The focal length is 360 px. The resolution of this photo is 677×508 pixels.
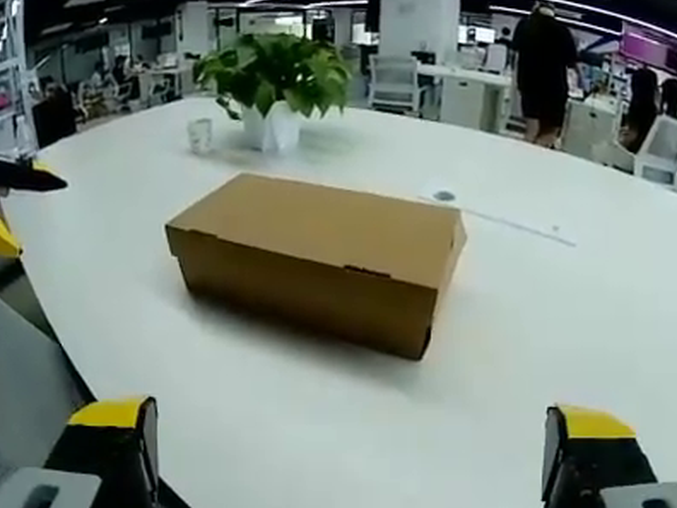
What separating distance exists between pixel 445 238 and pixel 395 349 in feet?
0.386

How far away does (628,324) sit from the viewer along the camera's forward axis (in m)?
0.343

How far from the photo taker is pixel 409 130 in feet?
3.435

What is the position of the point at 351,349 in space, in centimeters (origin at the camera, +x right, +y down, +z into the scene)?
(1.2, 9.4, 34.7)

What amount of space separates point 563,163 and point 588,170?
83 millimetres

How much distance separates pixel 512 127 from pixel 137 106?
4.909m

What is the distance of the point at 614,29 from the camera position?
4009 millimetres

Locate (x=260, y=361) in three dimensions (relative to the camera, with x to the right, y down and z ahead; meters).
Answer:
(-0.075, 0.104, 0.333)

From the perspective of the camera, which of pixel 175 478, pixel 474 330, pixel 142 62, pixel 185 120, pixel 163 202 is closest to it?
pixel 175 478

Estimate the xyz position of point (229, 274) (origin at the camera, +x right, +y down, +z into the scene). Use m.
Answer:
(-0.115, 0.022, 0.371)

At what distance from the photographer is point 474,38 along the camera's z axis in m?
5.243

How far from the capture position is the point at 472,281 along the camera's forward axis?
43.4 cm

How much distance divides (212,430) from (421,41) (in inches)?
228.68

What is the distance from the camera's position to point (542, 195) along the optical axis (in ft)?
2.164

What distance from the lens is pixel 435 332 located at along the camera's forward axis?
14.30 inches

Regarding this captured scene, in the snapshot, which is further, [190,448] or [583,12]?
[583,12]

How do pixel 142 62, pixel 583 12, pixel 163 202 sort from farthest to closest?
pixel 142 62
pixel 583 12
pixel 163 202

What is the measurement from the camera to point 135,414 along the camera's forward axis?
0.087 metres

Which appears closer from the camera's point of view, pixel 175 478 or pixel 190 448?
pixel 175 478

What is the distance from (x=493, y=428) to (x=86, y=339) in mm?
433

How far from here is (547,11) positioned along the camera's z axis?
196.4 centimetres

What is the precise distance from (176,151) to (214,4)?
6302 millimetres

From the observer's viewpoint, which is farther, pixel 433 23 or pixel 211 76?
pixel 433 23
